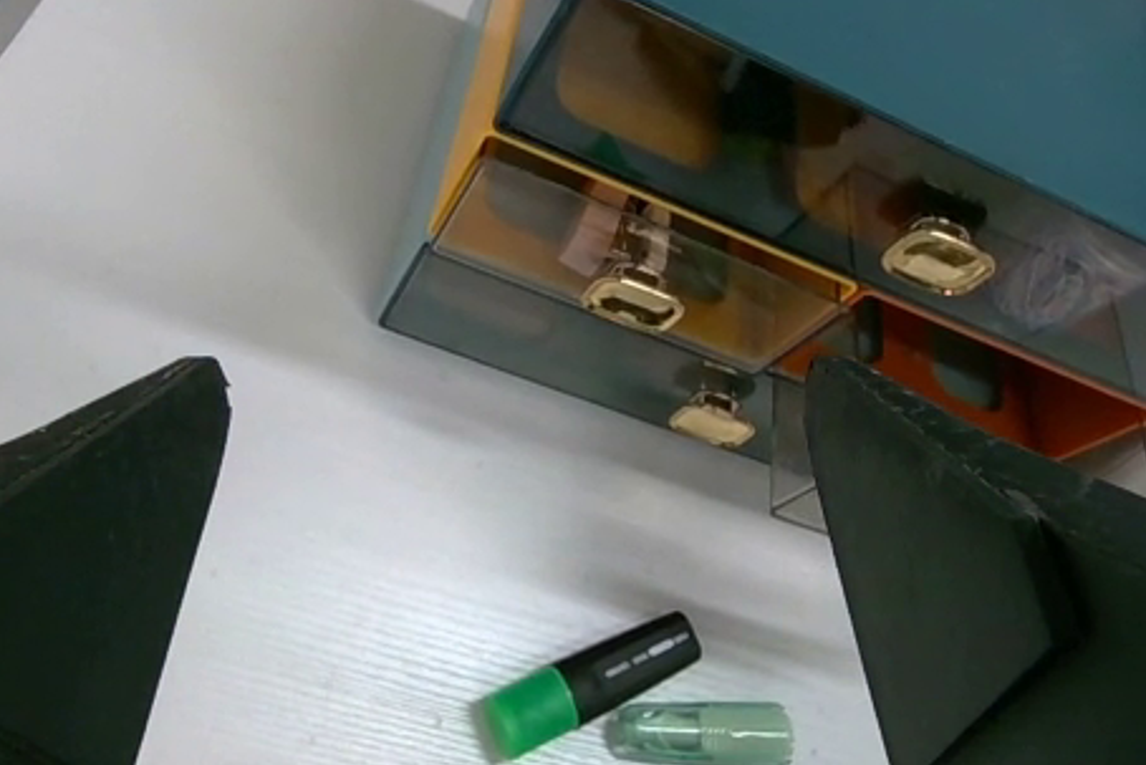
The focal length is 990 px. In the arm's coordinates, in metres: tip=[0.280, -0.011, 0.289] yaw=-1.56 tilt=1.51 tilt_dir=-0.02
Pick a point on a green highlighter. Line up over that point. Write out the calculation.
Green highlighter: at (609, 672)
Going straight down, the gripper lands at: (225, 720)
Offset right in the picture ≈ 0.152 m
Offset up in the picture ≈ 0.026 m
Picture right, in the arm's axes = (cos(yaw), sin(yaw)) = (cos(-1.56), sin(-1.56)) = (0.011, -1.000)
Picture up, in the arm's axes = (-sin(yaw), cos(yaw)) = (1.000, 0.011)
Move = offset right × picture right + offset up × picture up = 0.152 × (0.011, -1.000) + 0.026 × (1.000, 0.011) = (0.028, -0.152) m
New position = tip + move = (0.280, -0.011) + (0.028, -0.152) = (0.308, -0.163) m
Length of the move = √(0.028² + (-0.152)²) = 0.155 m
Lined up to begin with (within 0.02 m)? 0.155 ≥ 0.02, so no
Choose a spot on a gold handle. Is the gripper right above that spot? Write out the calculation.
Gold handle: at (935, 253)
Going straight down, the gripper lands at: (225, 720)
Offset right in the picture ≈ 0.196 m
Offset up in the picture ≈ 0.134 m
Picture right, in the arm's axes = (cos(yaw), sin(yaw)) = (cos(-1.56), sin(-1.56)) = (0.011, -1.000)
Picture up, in the arm's axes = (-sin(yaw), cos(yaw)) = (1.000, 0.011)
Move = offset right × picture right + offset up × picture up = 0.196 × (0.011, -1.000) + 0.134 × (1.000, 0.011) = (0.136, -0.195) m
New position = tip + move = (0.280, -0.011) + (0.136, -0.195) = (0.416, -0.206) m
Length of the move = √(0.136² + (-0.195)²) = 0.238 m
Lined up (within 0.02 m)? 0.238 ≥ 0.02, so no
